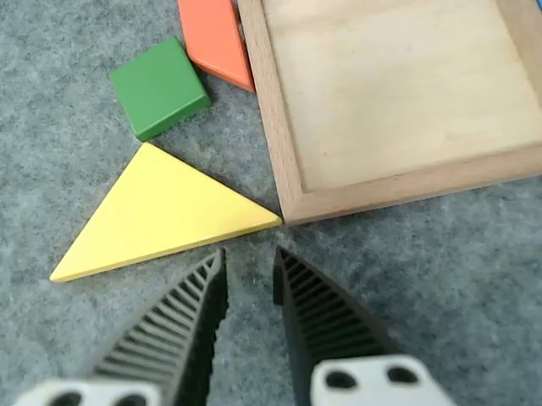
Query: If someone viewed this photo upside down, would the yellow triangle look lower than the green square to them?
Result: no
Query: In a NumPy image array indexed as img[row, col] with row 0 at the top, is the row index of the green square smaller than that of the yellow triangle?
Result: yes
